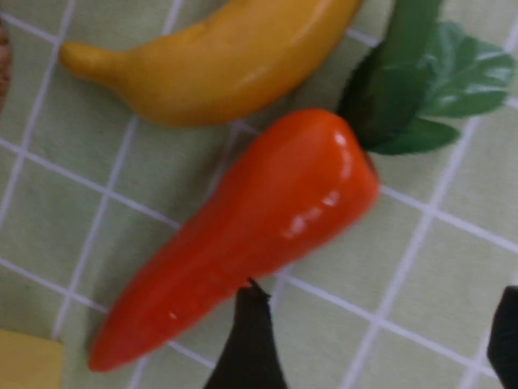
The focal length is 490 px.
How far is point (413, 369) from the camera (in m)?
0.184
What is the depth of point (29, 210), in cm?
20.9
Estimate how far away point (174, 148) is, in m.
0.196
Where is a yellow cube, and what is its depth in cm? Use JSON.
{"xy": [11, 362], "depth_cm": 19.1}
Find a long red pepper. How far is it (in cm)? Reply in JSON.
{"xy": [253, 226], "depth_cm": 15.1}
